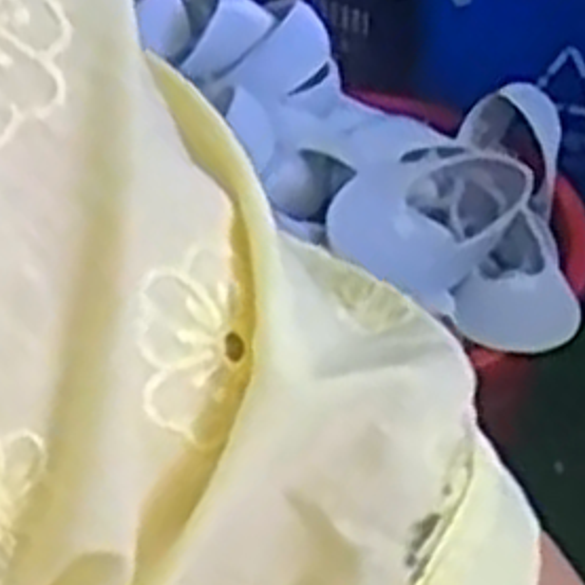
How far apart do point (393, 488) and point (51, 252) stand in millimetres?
66

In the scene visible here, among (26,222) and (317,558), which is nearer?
(26,222)

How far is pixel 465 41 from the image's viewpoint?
148.5cm

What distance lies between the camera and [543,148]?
4.486 ft

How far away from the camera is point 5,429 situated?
8.30 inches

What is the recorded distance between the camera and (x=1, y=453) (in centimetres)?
21.2

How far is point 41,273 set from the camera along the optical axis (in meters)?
0.21

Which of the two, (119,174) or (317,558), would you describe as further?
(317,558)

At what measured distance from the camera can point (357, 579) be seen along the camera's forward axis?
0.23 m

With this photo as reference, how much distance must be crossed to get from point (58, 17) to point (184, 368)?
55mm

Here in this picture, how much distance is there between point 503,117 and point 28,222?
1213mm

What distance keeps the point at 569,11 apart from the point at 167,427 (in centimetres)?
124.5

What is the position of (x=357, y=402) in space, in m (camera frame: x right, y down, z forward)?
(0.010, 0.017, 0.233)

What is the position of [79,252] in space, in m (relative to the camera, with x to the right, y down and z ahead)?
(-0.030, -0.006, 0.215)

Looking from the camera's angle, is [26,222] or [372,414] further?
[372,414]

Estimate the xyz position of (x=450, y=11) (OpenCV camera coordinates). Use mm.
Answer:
(160, -284, 1489)

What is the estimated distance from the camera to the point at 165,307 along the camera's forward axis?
0.23 meters

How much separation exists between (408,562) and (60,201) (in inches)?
3.08

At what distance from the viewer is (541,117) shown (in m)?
1.39

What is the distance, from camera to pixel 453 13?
1.48 m

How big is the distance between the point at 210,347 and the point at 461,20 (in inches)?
51.00
